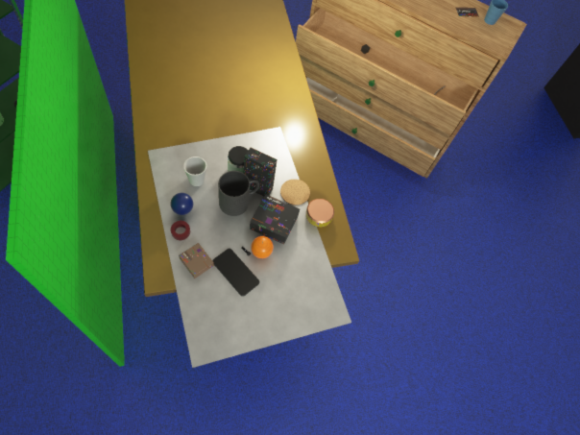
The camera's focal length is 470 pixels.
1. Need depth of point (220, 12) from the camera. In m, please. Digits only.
1.85
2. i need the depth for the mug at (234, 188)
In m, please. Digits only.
1.46
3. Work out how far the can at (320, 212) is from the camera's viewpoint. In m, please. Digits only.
1.44
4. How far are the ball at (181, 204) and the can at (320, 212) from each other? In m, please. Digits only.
0.41
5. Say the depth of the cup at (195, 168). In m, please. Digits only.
1.47
